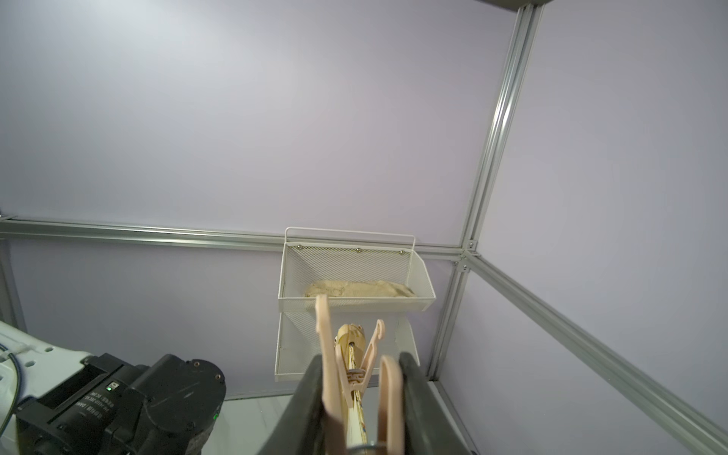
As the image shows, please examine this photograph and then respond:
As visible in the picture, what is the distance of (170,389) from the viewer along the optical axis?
0.660 feet

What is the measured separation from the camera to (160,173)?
513mm

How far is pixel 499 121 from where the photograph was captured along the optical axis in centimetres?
61.9

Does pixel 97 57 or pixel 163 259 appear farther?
pixel 163 259

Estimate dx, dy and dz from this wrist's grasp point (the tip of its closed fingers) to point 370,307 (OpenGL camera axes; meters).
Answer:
(0.022, -0.114, -0.437)

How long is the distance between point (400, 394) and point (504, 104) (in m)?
0.70

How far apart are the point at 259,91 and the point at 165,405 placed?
490 millimetres

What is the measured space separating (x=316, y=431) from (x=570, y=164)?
58.3cm

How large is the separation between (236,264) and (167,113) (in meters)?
0.32

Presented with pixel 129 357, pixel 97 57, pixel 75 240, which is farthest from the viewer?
pixel 129 357

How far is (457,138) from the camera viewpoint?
24.57 inches

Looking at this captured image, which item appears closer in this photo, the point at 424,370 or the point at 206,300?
the point at 206,300

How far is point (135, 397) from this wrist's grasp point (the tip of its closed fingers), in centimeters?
21.2

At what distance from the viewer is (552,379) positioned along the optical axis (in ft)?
1.54

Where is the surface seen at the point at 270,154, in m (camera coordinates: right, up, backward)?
(-0.189, 0.135, -0.545)

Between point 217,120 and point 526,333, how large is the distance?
29.38 inches

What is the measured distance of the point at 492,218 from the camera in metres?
0.65

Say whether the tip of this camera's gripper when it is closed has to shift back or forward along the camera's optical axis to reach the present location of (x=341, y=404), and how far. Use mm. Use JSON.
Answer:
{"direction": "back", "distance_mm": 21}

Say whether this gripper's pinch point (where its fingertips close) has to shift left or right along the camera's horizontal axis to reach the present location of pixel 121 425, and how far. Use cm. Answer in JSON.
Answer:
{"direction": "left", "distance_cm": 19.5}

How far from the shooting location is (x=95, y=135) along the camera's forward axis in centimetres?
47.3

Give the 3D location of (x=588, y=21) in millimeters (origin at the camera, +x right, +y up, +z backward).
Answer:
(409, 333, -453)

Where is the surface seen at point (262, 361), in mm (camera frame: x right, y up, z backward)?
(-265, -353, -694)

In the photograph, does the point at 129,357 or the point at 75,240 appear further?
the point at 129,357

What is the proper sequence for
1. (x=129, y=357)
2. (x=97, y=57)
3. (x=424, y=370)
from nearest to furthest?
(x=97, y=57), (x=129, y=357), (x=424, y=370)

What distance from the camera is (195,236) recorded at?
0.54 metres

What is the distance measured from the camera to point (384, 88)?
0.56 m

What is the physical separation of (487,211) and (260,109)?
0.59 meters
